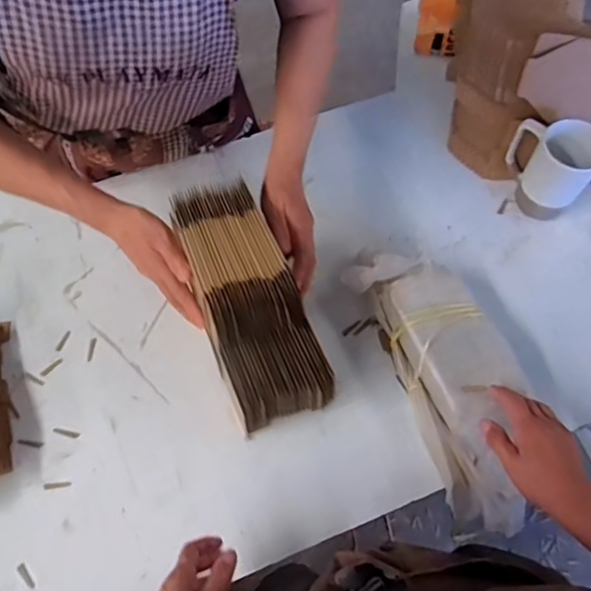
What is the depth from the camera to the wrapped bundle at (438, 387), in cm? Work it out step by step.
Opposite edges: (362, 255), (522, 528)
True span across the view ≈ 39.9 cm
Apparent span = sqrt((522 - 362)^2 + (528 - 255)^2) = 316 px
Focal length ≈ 570 px
Distance = focal length * true span / apparent span = 570 * 39.9 / 316 = 72.0 cm
